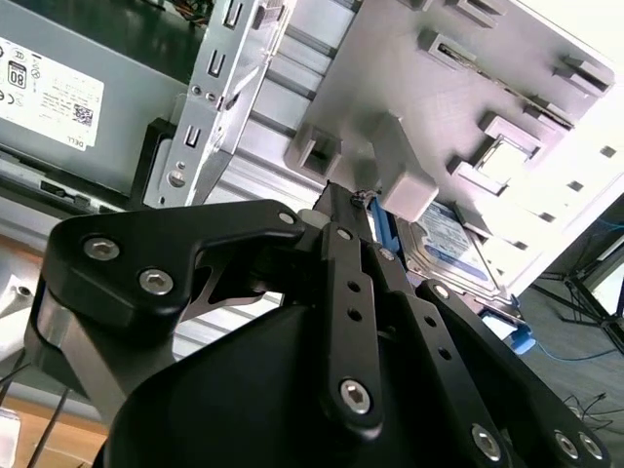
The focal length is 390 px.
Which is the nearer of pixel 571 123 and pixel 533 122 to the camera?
pixel 571 123

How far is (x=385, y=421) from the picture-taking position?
0.226ft

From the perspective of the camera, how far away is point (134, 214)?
0.087 meters

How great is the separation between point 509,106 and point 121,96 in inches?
12.03

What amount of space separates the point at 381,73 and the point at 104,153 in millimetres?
227

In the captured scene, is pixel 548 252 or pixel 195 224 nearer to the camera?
pixel 195 224

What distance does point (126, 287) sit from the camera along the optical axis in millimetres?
69

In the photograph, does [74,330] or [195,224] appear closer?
[74,330]

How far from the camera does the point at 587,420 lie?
182.4 centimetres

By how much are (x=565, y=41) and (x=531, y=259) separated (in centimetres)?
22.2

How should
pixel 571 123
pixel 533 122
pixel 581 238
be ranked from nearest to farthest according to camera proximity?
pixel 571 123 < pixel 533 122 < pixel 581 238

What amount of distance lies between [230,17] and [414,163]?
137 mm

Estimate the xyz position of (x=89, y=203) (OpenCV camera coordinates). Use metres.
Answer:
(-0.127, -0.016, 0.219)

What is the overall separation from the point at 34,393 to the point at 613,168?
0.907m

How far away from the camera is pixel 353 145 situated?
0.361 meters

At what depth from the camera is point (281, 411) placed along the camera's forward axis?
6.3cm

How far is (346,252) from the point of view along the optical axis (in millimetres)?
111

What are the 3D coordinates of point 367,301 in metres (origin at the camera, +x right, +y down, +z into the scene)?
(0.013, 0.016, 0.090)

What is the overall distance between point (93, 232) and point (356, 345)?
0.187 feet

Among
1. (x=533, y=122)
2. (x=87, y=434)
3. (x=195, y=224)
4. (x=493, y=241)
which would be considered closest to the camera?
(x=195, y=224)

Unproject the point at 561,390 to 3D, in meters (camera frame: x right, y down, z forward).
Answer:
(1.128, 0.715, 1.719)

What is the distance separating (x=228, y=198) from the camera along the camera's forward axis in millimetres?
404

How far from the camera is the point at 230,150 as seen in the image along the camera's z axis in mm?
365
